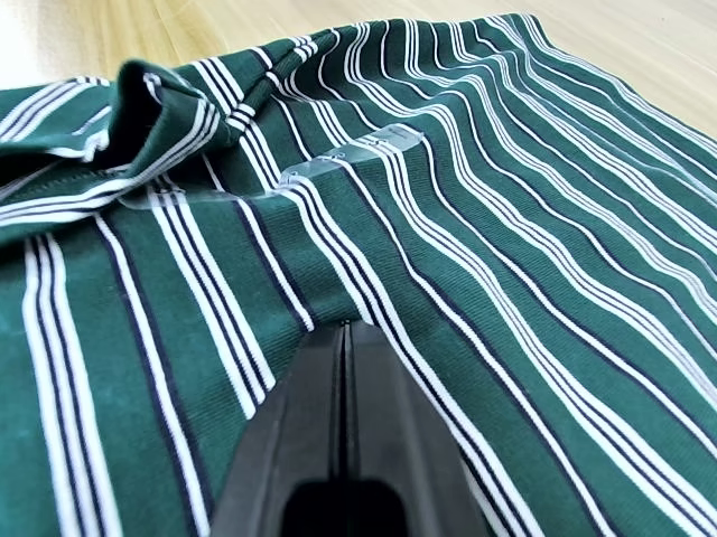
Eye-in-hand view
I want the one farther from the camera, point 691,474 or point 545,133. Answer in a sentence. Between point 691,474 and point 545,133, the object deeper in the scene is point 545,133.
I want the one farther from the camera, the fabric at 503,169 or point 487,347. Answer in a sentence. Between the fabric at 503,169 and point 487,347, the object deeper in the scene is the fabric at 503,169.
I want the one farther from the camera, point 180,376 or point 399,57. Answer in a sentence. Between point 180,376 and point 399,57, the object deeper in the scene is point 399,57.
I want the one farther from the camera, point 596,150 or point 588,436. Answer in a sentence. Between point 596,150 and point 588,436, the object deeper in the scene is point 596,150.
